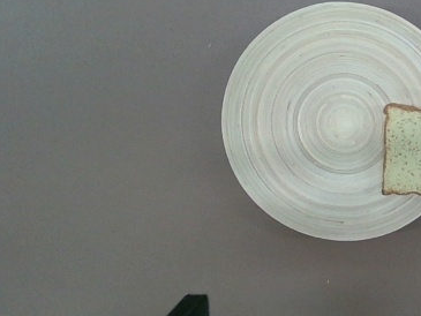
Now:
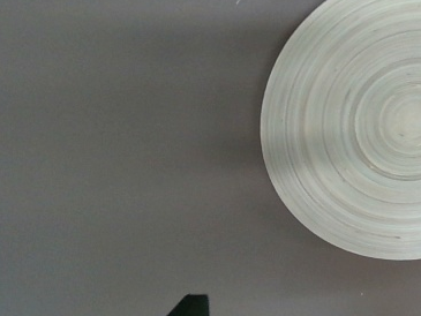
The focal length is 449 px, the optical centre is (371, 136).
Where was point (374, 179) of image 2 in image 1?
[319, 173]
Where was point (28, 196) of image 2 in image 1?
[79, 193]
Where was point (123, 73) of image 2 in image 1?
[138, 101]
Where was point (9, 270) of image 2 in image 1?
[67, 251]
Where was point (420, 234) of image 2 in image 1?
[360, 219]
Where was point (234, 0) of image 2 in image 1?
[206, 45]
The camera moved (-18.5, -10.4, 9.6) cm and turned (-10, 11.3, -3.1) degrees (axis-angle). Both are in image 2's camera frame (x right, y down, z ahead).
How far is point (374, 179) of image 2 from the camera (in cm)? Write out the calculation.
Match in image 1: (319, 173)
Lens distortion: small
With the camera's turn undone = (319, 173) rotated by (10, -11.3, 3.1) degrees = (226, 89)
Parallax in x = 226 - 374 = -148 px
Pixels from centre = 226 - 371 = -145 px
Depth = (focal length * move right - pixels from centre * move ahead) / parallax = (449 * (-18.5) - (-145) * 9.6) / (-148) = (-8306.5 - (-1392)) / (-148) = -6914.5 / (-148) = 46.7 cm
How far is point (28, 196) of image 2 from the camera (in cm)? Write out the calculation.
Match in image 1: (79, 193)
Lens distortion: too large to triangulate
Depth by eye: about 42.5 cm
